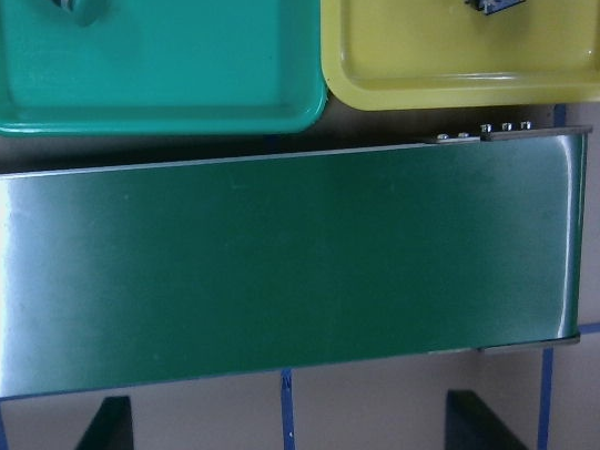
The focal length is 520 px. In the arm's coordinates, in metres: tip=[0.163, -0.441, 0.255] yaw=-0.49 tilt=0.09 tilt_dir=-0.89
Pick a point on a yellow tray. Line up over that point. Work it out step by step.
Yellow tray: pixel (404, 42)
Where the gripper would land: (243, 264)
Error right in the picture ≈ 0.132 m
Error up in the picture ≈ 0.154 m
Picture right, in the arm's axes = (cos(yaw), sin(yaw)) = (cos(-0.49), sin(-0.49)) = (0.882, -0.471)
Picture up, in the arm's axes = (-sin(yaw), cos(yaw)) = (0.471, 0.882)
Move = error right × picture right + error up × picture up = 0.132 × (0.882, -0.471) + 0.154 × (0.471, 0.882) = (0.189, 0.074) m
Goal = tip + move = (0.163, -0.441) + (0.189, 0.074) = (0.352, -0.367) m
Length of the move = √(0.189² + 0.074²) = 0.203 m
Already lined up (within 0.02 m)? 0.203 ≥ 0.02, so no
